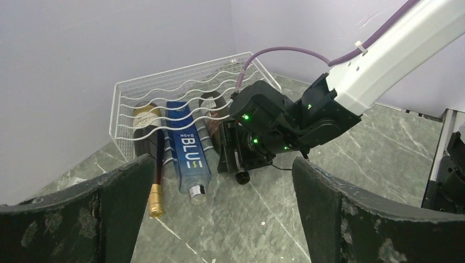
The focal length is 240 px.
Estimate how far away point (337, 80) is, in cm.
30.7
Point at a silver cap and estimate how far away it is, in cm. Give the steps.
Pixel: (197, 194)
Opposite edges: (195, 185), (199, 204)
Size in pixels = sqrt((199 - 195)**2 + (204 - 185)**2) = 19 px
Physical size ~ 3.8 cm
Distance = focal length * physical size / size in pixels = 240 * 3.8 / 19 = 48.0 cm
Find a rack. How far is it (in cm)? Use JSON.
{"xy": [180, 84], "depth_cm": 69.1}
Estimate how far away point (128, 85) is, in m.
0.606
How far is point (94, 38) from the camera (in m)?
0.548
